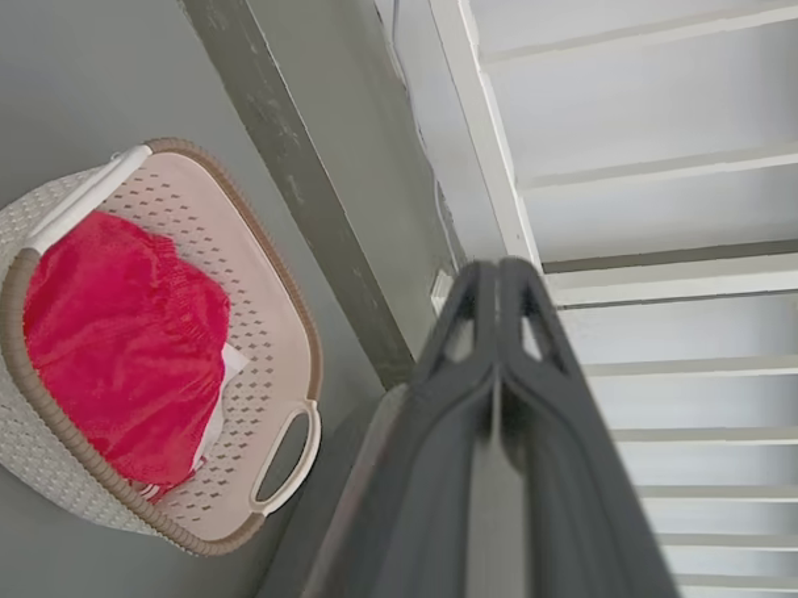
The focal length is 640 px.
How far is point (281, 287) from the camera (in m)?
0.581
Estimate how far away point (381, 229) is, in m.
0.919
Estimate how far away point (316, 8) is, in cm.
80.7
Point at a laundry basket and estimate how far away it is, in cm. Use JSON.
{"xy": [161, 184], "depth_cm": 50.3}
